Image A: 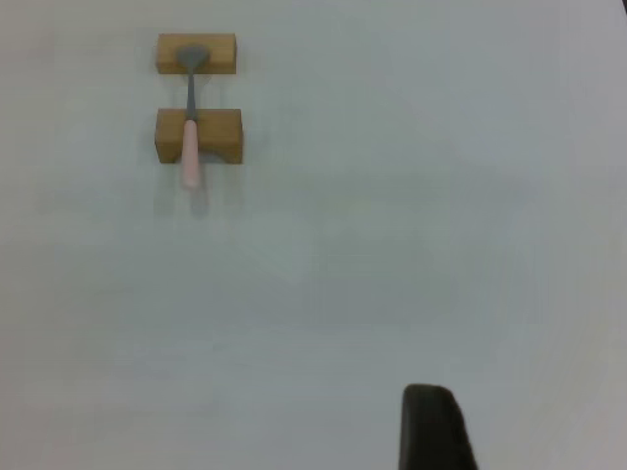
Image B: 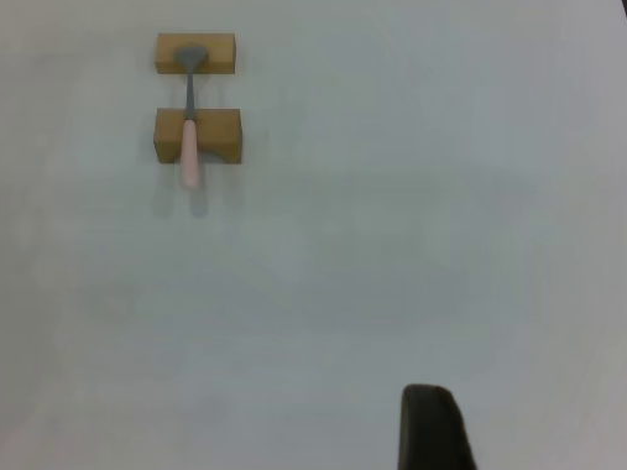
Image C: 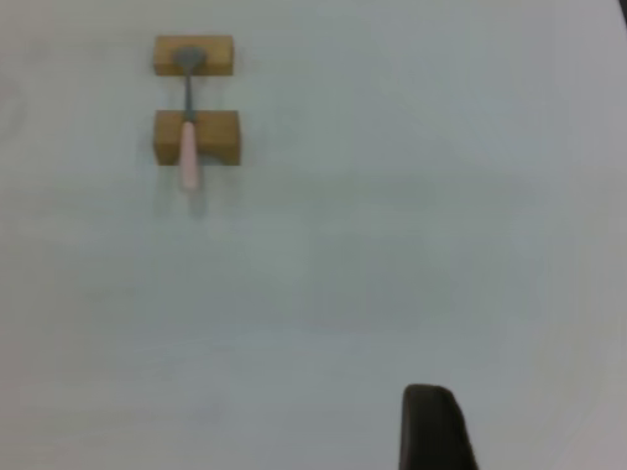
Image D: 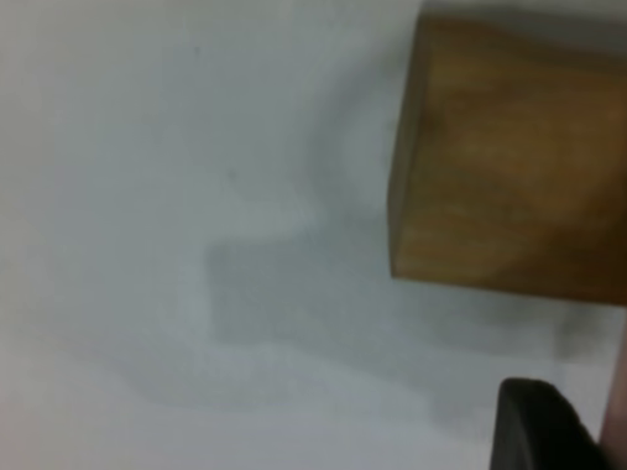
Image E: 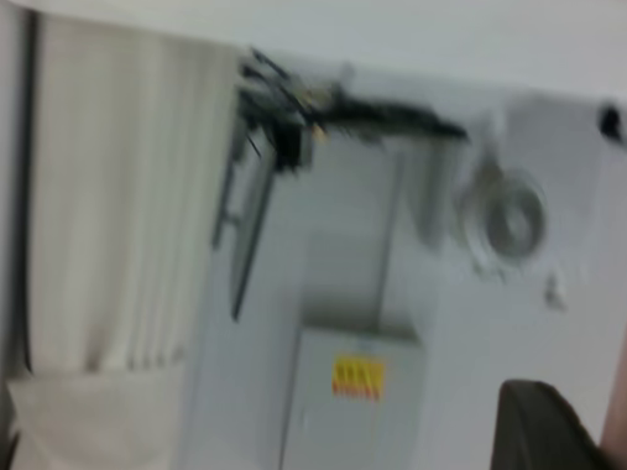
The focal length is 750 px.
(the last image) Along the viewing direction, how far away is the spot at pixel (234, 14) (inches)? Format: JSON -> {"estimate_in": 20.7}
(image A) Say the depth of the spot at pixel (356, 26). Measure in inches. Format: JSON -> {"estimate_in": 24.6}
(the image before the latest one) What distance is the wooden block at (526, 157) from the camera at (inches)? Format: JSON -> {"estimate_in": 3.9}
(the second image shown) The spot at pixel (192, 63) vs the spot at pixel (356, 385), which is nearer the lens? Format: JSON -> {"estimate": "spot at pixel (356, 385)"}
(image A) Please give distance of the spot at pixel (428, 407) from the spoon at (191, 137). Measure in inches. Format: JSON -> {"estimate_in": 17.0}
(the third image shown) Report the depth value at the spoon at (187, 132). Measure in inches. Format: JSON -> {"estimate_in": 20.7}
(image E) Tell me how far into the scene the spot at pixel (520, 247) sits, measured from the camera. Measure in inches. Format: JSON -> {"estimate_in": 96.5}
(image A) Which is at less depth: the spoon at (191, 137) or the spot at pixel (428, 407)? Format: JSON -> {"estimate": "spot at pixel (428, 407)"}
